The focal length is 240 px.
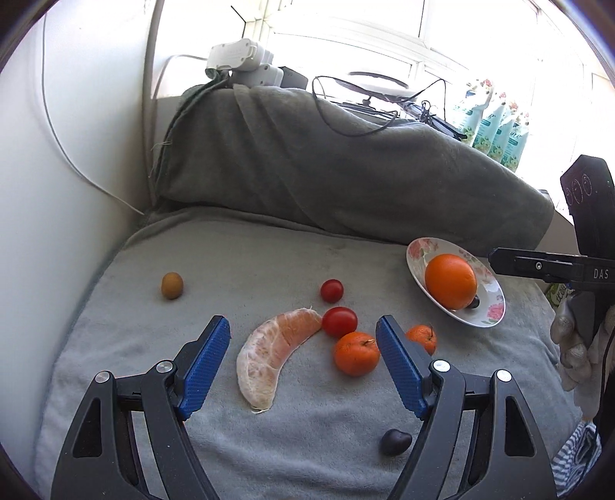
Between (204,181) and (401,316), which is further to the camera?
(204,181)

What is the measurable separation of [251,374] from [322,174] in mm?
250

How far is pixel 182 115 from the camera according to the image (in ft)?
0.759

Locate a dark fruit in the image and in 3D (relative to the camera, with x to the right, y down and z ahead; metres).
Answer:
(394,442), at (0.068, 0.138, 0.125)

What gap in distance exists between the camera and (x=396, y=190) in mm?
305

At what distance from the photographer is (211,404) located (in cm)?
14.5

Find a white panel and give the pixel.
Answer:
(57, 192)

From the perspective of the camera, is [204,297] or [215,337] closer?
[215,337]

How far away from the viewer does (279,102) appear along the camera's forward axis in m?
0.243

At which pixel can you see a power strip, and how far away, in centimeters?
(241, 62), 22.9 centimeters

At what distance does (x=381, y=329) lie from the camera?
10.8 centimetres

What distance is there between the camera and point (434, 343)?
0.194 metres

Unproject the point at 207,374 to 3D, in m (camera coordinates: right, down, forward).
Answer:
(-0.037, 0.046, 0.079)

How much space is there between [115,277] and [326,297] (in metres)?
0.251

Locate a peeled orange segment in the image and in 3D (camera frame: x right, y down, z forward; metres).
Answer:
(268,357), at (-0.028, 0.083, 0.178)

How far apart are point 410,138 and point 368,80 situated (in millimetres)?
447

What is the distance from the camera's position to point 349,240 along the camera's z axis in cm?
35.4

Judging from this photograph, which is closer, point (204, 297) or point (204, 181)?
point (204, 297)

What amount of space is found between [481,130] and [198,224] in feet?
2.172

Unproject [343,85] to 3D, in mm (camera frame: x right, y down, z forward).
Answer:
(99, -424, 474)

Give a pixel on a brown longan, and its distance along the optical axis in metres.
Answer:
[172, 285], 0.212 metres

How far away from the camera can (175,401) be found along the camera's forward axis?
0.057 metres
